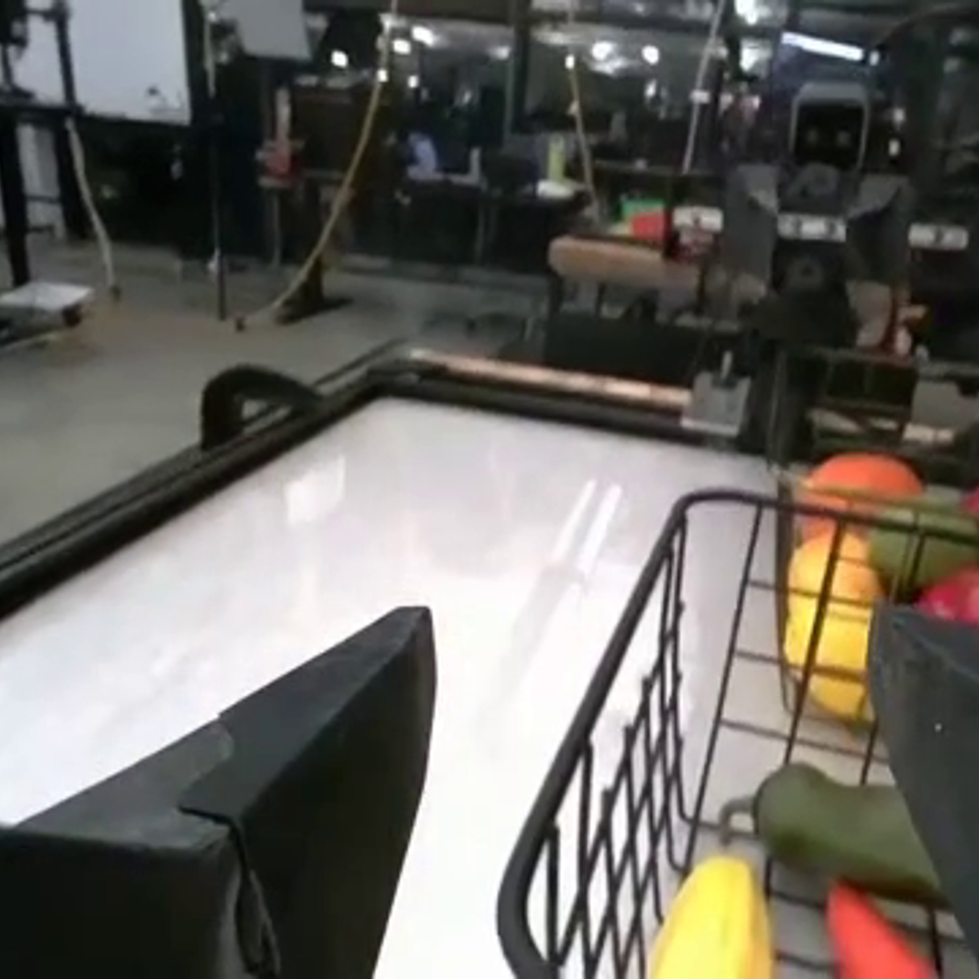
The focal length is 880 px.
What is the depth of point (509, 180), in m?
4.037
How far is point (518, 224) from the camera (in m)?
4.146
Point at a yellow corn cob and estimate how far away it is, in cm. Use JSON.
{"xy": [722, 893], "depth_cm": 25.3}
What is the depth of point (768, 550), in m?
0.574
